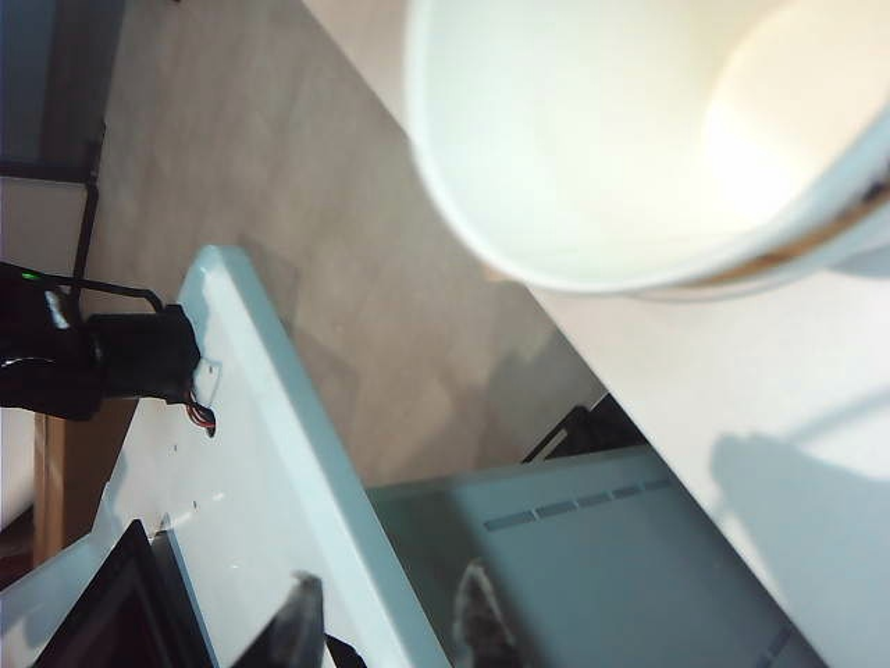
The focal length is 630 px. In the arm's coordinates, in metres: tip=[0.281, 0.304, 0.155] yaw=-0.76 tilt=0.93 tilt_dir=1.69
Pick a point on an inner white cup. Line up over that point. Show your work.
Inner white cup: at (725, 146)
Spot straight below the gripper: (734, 465)
Error right in the image ≈ -0.003 m
Error up in the image ≈ 0.088 m
Image right, in the arm's axes = (cos(yaw), sin(yaw)) = (cos(-0.76), sin(-0.76)) = (0.725, -0.689)
Image up, in the arm's axes = (-sin(yaw), cos(yaw)) = (0.689, 0.725)
Move = error right × image right + error up × image up = -0.003 × (0.725, -0.689) + 0.088 × (0.689, 0.725) = (0.058, 0.066) m
New position = tip + move = (0.281, 0.304) + (0.058, 0.066) = (0.339, 0.370) m
Length of the move = √(0.058² + 0.066²) = 0.088 m
Lined up before moving (within 0.02 m)? 0.088 ≥ 0.02, so no
